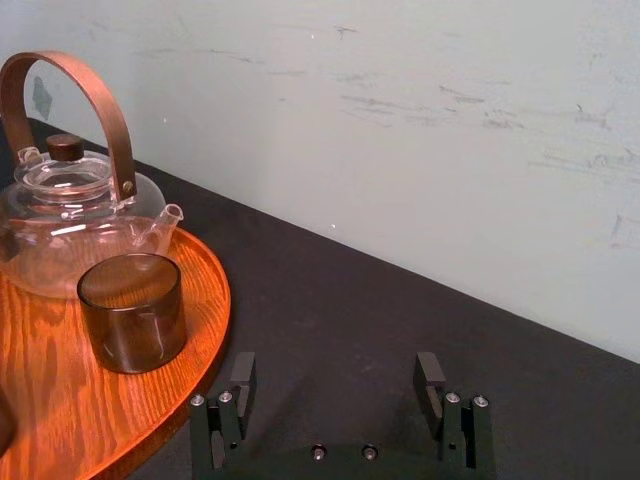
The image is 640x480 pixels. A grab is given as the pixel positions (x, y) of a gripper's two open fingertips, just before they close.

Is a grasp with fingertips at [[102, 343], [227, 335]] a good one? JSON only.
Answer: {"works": false, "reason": "finger_hits_object"}

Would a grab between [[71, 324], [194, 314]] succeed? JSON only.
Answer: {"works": true}

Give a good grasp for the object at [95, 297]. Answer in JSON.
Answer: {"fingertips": [[67, 324], [197, 299]]}

